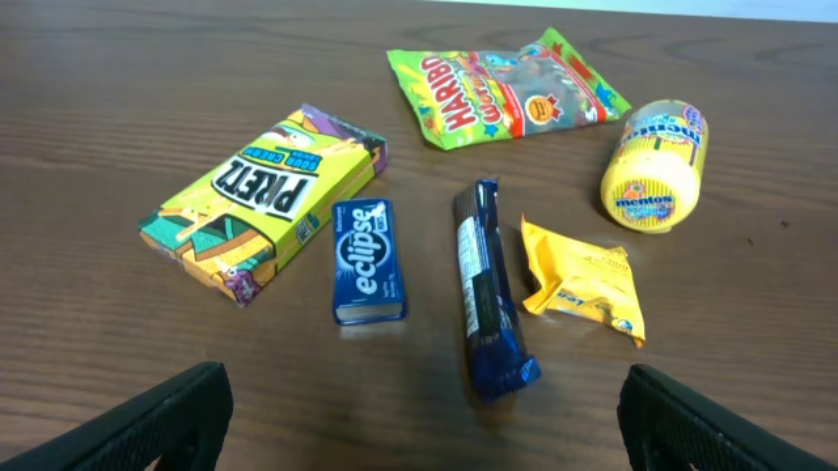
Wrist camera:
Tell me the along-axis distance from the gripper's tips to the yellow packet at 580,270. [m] 0.123 meters ahead.
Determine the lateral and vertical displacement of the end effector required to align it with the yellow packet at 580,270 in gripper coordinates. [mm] The gripper should go 84 millimeters right and 42 millimeters down.
